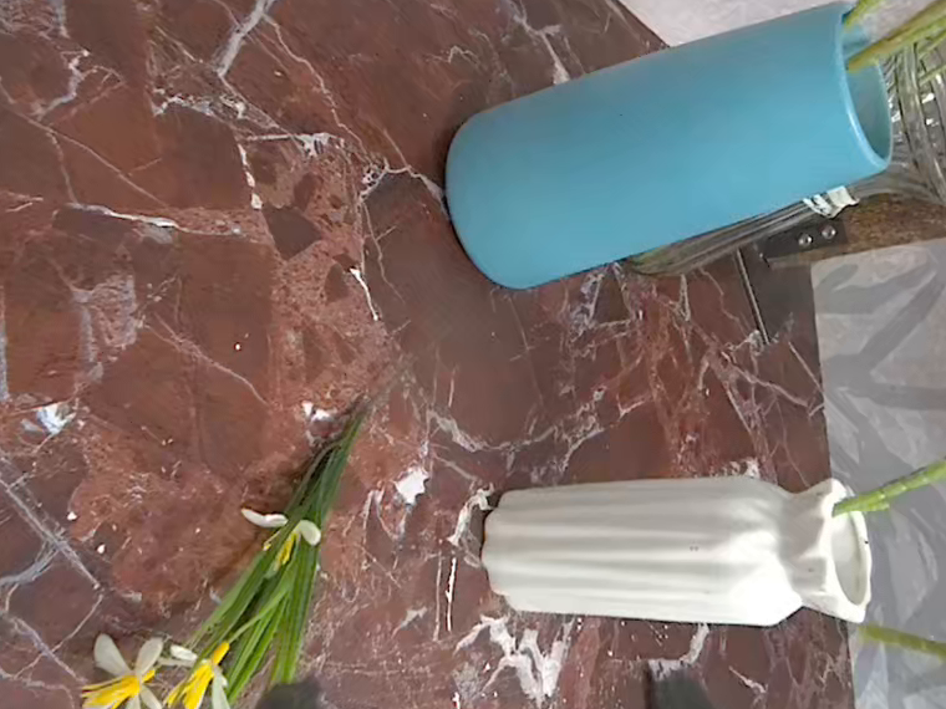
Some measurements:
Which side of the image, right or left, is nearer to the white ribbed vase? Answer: Right
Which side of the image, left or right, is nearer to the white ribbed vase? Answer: Right
